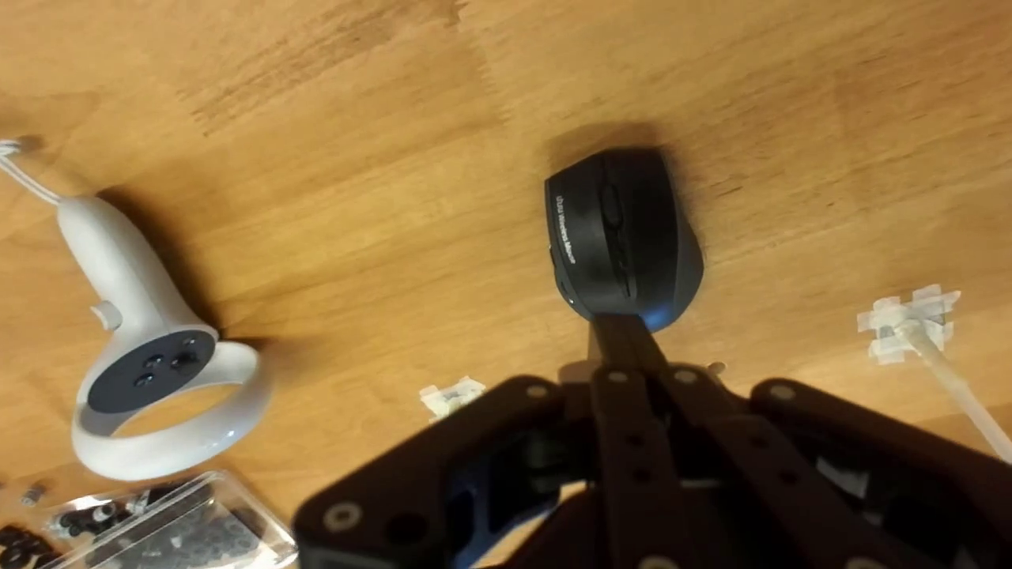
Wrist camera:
Is the mouse at x=623, y=243 more than 10 cm wide, edge to edge? True or false? False
Please determine how far apart the controller at x=167, y=358 and the mouse at x=623, y=243 are. Reply in plain English. ~24.6 cm
The mouse at x=623, y=243 — how long is it? Reply in plain English. It's 8.9 cm long.
camera to the controller at x=167, y=358 distance pls
Reply in plain English. It's roughly 31.0 cm from the lens.
